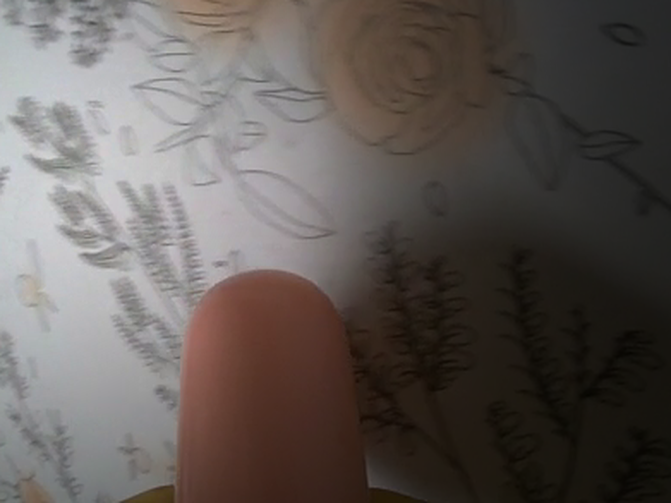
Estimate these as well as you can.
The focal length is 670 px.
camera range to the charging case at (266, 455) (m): 0.068
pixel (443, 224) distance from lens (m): 0.095
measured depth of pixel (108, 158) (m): 0.134
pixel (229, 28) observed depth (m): 0.110
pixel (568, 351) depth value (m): 0.089
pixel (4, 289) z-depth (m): 0.168
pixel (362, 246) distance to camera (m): 0.103
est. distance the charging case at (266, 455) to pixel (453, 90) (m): 0.053
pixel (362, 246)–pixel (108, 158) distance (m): 0.062
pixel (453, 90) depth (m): 0.091
